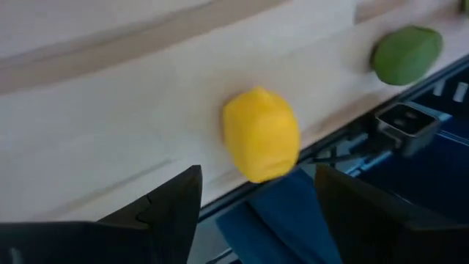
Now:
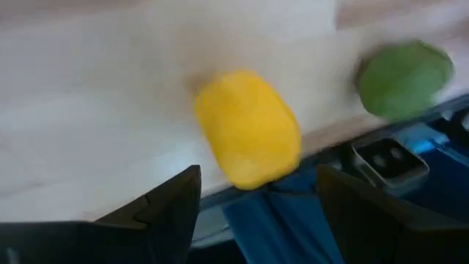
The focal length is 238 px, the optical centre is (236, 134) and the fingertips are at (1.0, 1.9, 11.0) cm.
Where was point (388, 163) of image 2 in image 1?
[407, 122]
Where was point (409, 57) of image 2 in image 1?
[408, 37]
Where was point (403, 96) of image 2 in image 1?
[409, 67]
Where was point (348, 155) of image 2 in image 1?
[373, 123]
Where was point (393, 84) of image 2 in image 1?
[400, 59]
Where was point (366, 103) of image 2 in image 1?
[380, 76]
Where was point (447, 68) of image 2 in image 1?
[438, 41]
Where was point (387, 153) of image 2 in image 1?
[403, 116]
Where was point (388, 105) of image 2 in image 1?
[399, 76]
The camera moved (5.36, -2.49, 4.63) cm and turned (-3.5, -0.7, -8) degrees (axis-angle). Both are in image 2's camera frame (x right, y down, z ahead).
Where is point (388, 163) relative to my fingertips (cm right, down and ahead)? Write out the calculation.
In image 1: (407, 122)
Lens distortion: small
Without the rotation = (407, 122) rotated by (3.5, 0.7, 8) degrees = (413, 132)
Disparity in y = 132 − 163 = -31 px
Pixels from centre = 132 − 134 = -2 px
Depth = (focal length × move down − pixels from centre × move ahead) ÷ disparity = (238 × (-2.49) − (-2) × 4.63) ÷ (-31) = (-592.62 − (-9.26)) ÷ (-31) = -583.36 ÷ (-31) = 18.8 cm
Right of the camera = (x − centre x) × depth ÷ focal length = (388 − 236) × 18.8 ÷ 238 = 12.0 cm
Down from the camera = (y − centre y) × depth ÷ focal length = (163 − 134) × 18.8 ÷ 238 = 2.3 cm
Offset = (right, down, depth) − fingertips = (12.0, 2.3, 18.8) − (1.0, 1.9, 11.0) = (11.0, 0.4, 7.8) cm
Between the fingers? no
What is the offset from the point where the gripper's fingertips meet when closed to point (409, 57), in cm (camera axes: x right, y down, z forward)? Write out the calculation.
In image 1: (408, 37)
Lens distortion: small, but the parallax is too slight for a reliable depth
Depth by eye ≈ 13.7 cm
Right of the camera ≈ 10.1 cm
Down from the camera ≈ -4.5 cm
Offset = (right, down, depth) − fingertips = (10.1, -4.5, 13.7) − (1.0, 1.9, 11.0) = (9.1, -6.4, 2.7) cm
Between the fingers? no
